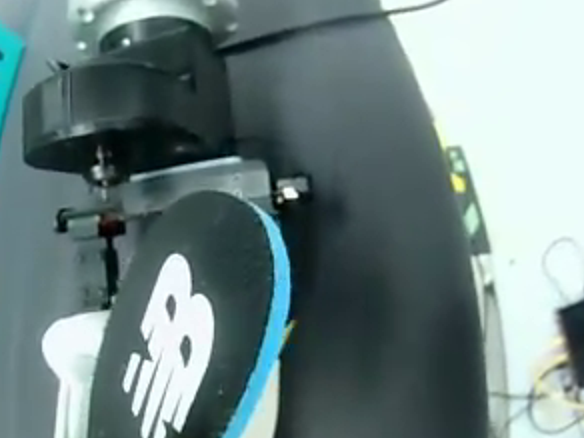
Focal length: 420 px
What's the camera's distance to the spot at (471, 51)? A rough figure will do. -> Roughly 116cm.
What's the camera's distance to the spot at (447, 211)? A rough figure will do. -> Roughly 24cm.
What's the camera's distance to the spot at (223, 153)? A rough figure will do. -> Roughly 20cm.
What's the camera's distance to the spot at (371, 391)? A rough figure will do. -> Roughly 21cm.
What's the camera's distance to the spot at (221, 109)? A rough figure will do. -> Roughly 21cm.
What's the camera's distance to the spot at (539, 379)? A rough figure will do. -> Roughly 72cm.
